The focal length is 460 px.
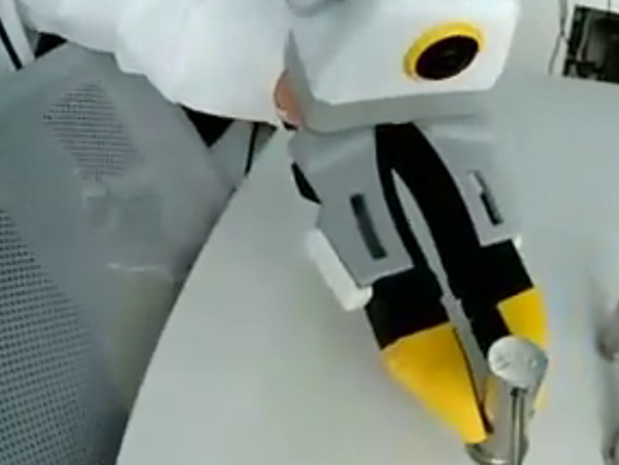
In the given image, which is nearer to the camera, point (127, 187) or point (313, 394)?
point (313, 394)

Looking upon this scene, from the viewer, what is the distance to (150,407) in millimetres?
218

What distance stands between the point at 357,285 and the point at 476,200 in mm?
62

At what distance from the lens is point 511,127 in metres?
0.380

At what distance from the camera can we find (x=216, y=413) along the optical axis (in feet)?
0.683

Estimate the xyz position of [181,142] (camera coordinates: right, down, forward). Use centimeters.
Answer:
(-10.0, -6.8, 33.5)

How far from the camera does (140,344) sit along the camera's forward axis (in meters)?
0.275

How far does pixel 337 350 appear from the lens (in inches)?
8.75

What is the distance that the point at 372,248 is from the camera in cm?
16.0

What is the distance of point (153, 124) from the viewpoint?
0.318m

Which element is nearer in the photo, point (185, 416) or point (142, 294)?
point (185, 416)

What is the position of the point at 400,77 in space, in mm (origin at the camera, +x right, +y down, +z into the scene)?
(27, -52, 147)

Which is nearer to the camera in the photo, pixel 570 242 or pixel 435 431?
pixel 435 431

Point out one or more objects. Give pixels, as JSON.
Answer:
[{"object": "cotter pin", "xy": [511, 461]}]

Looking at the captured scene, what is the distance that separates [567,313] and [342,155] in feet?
0.482

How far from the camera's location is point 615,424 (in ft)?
0.513

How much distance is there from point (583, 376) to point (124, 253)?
0.918 ft

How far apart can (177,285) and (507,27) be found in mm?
253
